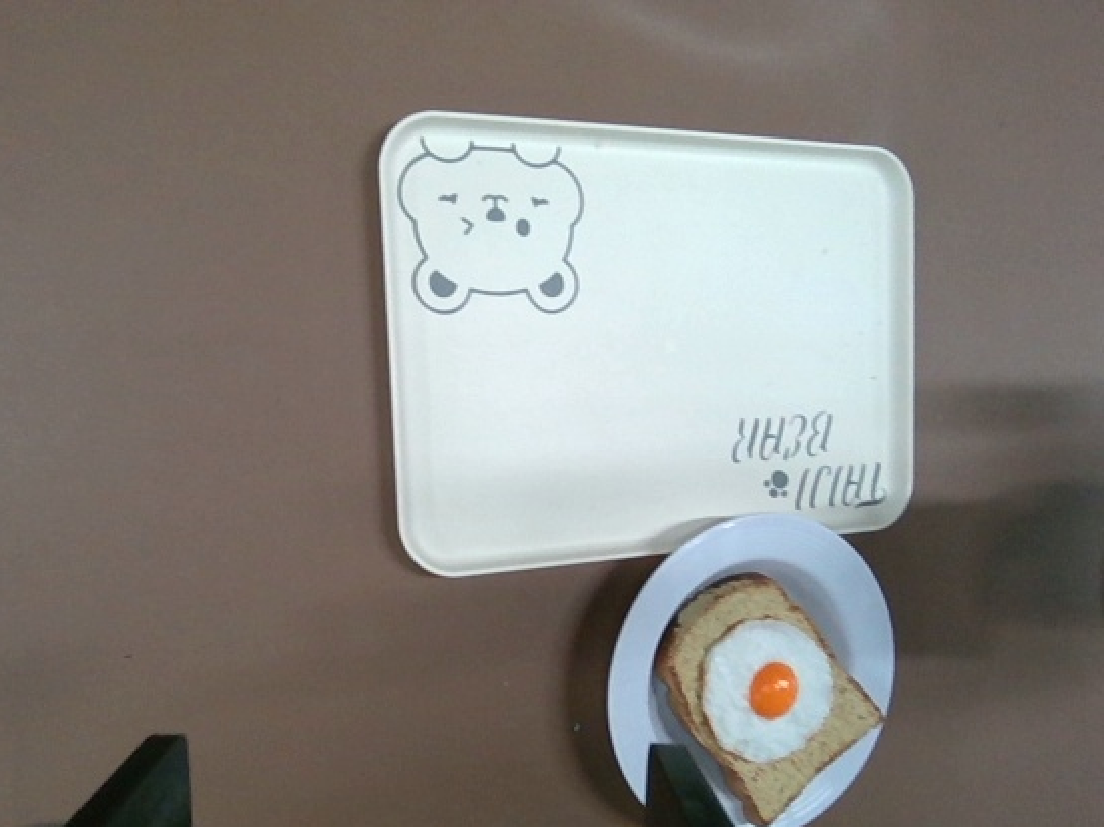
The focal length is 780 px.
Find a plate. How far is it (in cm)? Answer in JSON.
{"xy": [819, 571], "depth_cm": 51.8}
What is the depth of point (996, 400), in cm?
59.3
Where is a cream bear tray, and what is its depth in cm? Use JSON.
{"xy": [651, 326], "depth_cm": 49.9}
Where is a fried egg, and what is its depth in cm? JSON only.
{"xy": [767, 673], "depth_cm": 49.0}
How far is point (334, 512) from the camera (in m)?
0.448
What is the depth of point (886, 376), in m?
0.558
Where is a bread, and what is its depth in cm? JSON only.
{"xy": [735, 601], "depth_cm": 49.8}
